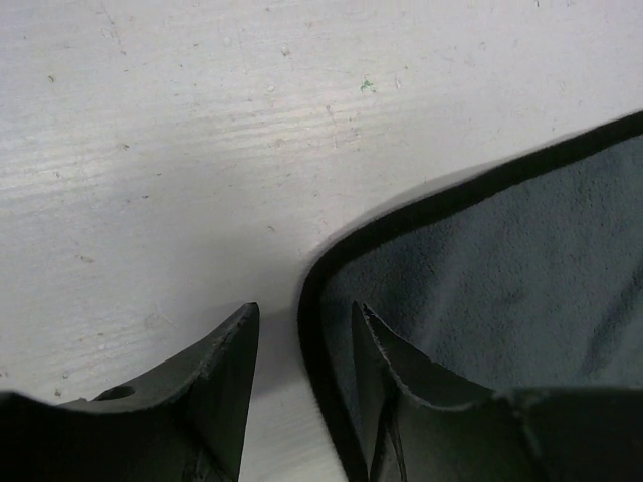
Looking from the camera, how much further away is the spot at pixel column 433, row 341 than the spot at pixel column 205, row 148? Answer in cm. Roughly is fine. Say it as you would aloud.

Four centimetres

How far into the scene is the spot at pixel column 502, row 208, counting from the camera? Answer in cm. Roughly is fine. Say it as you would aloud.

Eighteen centimetres

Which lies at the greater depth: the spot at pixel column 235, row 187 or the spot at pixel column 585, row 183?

The spot at pixel column 585, row 183

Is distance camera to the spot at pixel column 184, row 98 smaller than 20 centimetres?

Yep

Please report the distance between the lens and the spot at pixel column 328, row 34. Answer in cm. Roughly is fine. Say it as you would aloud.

Fourteen centimetres

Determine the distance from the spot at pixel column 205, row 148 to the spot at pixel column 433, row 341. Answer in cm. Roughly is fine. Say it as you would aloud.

Thirteen centimetres

